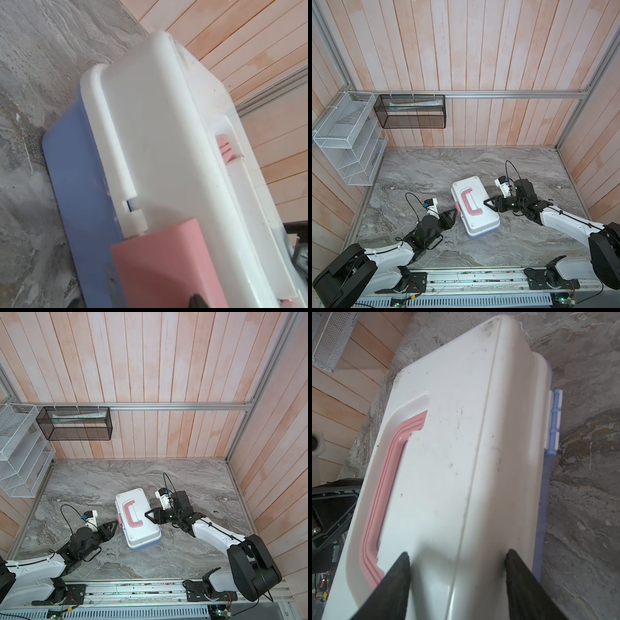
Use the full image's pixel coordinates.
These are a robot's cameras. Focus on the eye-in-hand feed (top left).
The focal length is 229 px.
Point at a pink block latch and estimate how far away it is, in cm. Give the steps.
Pixel: (169, 271)
Edge pixels: (126, 302), (216, 274)
Apparent size = √((216 − 126)² + (302 − 274)²) = 94 px
True size ≈ 4.3 cm
Distance = focal length × true size ÷ apparent size = 229 × 4.3 ÷ 94 = 10.5 cm
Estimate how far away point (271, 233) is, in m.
0.161
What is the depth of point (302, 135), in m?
0.708
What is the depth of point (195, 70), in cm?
14.6
